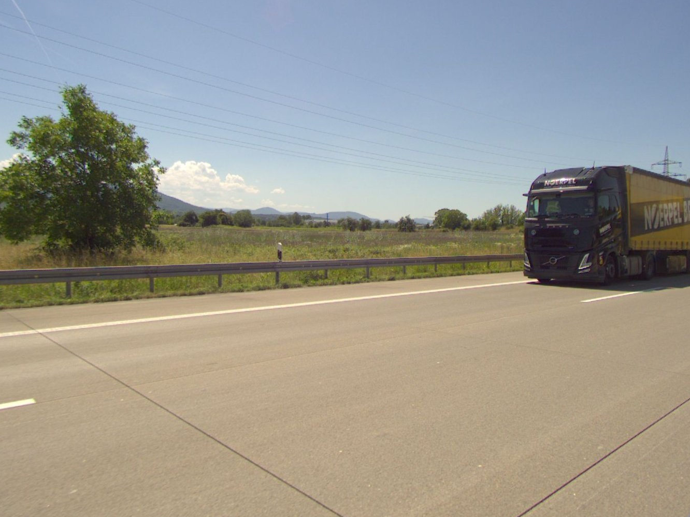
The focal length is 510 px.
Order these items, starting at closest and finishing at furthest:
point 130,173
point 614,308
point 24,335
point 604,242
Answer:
point 24,335, point 614,308, point 604,242, point 130,173

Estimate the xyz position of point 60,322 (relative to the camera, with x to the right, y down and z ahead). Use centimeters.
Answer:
(-484, 105, 850)

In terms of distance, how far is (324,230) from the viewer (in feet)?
243

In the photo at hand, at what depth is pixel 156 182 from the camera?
26.6 m

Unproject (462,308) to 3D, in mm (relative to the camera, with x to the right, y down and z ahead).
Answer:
(2417, 985, 10886)

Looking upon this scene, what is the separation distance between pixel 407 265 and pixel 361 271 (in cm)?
313

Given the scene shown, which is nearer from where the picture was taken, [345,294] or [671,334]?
[671,334]

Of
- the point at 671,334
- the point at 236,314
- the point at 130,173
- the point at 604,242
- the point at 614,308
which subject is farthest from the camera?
the point at 130,173

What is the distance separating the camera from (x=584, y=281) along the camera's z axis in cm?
1777

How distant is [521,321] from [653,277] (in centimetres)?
1362

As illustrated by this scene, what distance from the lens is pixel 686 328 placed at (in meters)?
8.66

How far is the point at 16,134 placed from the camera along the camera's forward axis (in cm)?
2197

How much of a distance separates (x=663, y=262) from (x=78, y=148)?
27.6 m

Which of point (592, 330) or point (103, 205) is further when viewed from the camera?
point (103, 205)

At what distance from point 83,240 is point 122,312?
15012mm

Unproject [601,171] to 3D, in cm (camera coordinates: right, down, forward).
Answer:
(816, -269, 1692)

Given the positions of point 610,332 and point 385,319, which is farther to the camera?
point 385,319

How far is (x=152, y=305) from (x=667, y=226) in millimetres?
19510

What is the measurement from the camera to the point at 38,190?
2135 centimetres

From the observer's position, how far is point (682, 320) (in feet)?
31.8

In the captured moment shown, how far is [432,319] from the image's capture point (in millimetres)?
9272

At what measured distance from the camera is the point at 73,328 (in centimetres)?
795

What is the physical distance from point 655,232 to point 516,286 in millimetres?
7726
